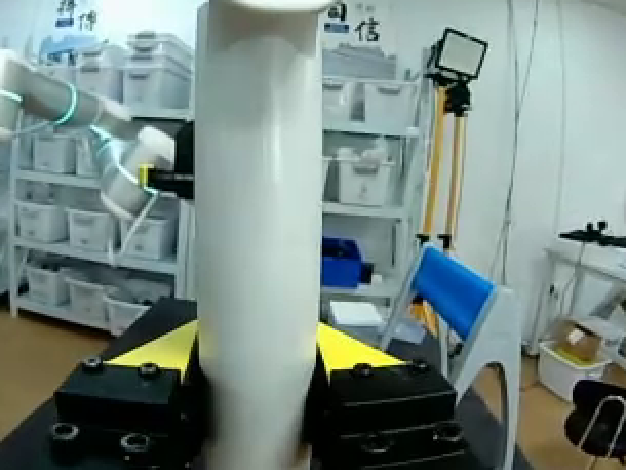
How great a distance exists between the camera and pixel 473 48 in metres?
1.858

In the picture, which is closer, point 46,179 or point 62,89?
point 62,89

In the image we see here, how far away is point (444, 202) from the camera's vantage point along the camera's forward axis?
105.02 inches

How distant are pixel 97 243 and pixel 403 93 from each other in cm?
187.1

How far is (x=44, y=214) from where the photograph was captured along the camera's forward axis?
7.123 ft

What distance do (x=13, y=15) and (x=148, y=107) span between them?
1.799m

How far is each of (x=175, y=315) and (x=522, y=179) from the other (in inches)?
101.59

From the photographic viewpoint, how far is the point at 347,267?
2.190 m

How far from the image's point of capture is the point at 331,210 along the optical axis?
7.139 ft

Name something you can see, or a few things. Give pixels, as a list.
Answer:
- white pipette [257, 142]

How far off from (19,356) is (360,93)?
232.8cm

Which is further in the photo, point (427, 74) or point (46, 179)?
point (46, 179)

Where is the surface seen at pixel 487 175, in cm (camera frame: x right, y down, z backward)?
(118.9, -36.6, -275.3)

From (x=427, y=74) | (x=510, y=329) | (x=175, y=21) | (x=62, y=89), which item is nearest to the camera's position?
(x=510, y=329)

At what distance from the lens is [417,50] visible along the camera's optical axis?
2617mm

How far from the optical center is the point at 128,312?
2136mm

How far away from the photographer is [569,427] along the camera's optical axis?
1.207 metres

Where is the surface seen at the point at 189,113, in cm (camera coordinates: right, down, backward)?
(-63.7, -62.4, -212.2)
